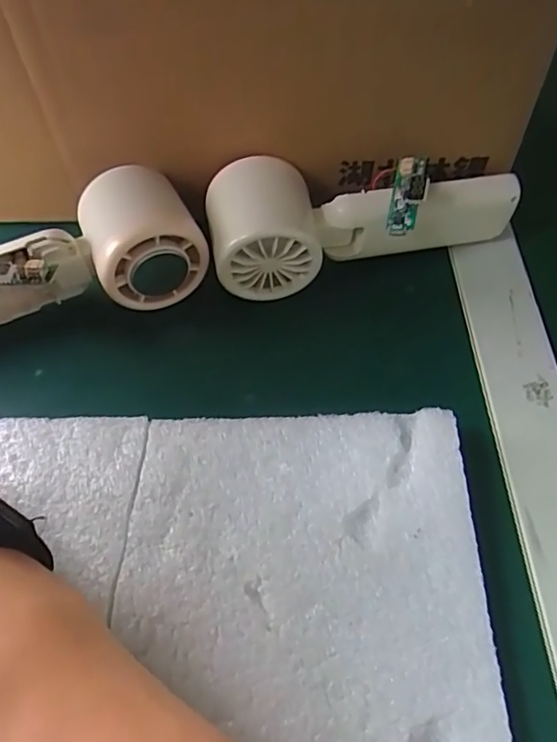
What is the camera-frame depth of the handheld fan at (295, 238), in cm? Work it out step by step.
Opposite edges: (205, 211), (514, 211)
True span across the view ≈ 16.8 cm
Apparent span = 514 - 205 = 309 px
Focal length ≈ 570 px
Depth = focal length × true span / apparent span = 570 × 16.8 / 309 = 31.0 cm
